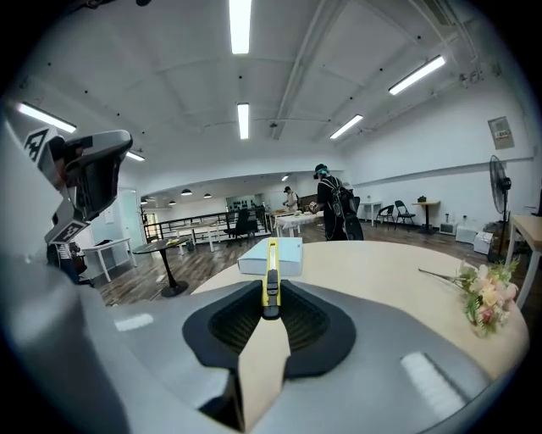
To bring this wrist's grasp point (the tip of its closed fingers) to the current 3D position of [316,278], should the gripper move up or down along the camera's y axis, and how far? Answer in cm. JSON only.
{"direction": "down", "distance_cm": 15.8}

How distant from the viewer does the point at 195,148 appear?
3.741 m

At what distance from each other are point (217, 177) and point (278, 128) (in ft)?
8.291

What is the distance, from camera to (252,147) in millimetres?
4141

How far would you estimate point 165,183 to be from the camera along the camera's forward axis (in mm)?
3639

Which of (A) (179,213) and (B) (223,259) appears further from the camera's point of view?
(A) (179,213)

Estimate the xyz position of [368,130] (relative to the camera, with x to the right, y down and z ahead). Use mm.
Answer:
(3111, -2757, 3028)

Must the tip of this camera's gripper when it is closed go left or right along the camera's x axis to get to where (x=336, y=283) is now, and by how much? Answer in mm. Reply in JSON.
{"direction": "right", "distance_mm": 210}

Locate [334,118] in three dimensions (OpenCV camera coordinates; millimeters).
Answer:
(1894, -2967, 3074)

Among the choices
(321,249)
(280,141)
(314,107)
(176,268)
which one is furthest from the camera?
(280,141)

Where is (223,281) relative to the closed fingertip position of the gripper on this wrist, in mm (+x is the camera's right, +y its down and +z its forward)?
(-176, 196, 331)

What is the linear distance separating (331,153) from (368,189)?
208.2 centimetres

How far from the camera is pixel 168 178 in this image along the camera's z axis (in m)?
3.653

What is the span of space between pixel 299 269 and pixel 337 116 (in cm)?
445.7

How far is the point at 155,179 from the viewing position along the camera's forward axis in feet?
11.615

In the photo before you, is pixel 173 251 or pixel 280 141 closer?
pixel 173 251

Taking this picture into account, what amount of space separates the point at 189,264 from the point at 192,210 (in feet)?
13.678

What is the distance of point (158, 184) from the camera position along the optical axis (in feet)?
11.768

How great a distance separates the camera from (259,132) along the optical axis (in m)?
3.812

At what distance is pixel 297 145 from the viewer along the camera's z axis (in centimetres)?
445.5

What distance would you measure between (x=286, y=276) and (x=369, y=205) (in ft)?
17.060

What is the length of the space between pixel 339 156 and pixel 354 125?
5.651 feet

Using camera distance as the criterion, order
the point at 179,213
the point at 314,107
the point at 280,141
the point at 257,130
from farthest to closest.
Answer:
the point at 179,213
the point at 280,141
the point at 257,130
the point at 314,107

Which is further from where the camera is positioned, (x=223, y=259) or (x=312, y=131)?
(x=312, y=131)

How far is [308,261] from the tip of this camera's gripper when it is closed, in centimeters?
48.6

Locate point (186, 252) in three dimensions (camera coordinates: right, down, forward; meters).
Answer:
(-2.453, 1.039, 3.239)

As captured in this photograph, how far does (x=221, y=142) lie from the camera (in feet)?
12.798
